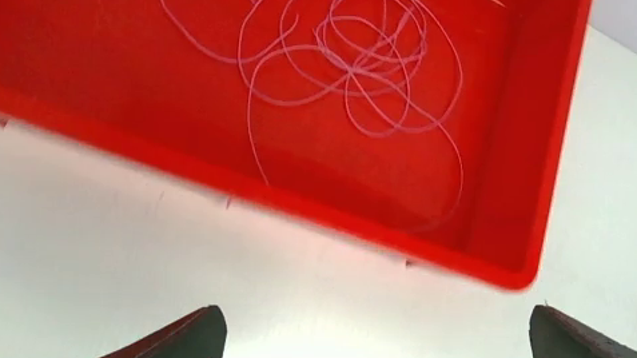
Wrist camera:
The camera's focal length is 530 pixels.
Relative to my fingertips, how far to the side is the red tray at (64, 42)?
Left by 21.4 centimeters.
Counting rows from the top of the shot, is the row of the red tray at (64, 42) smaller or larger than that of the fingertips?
Smaller.
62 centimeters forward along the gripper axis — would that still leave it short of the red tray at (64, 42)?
No.
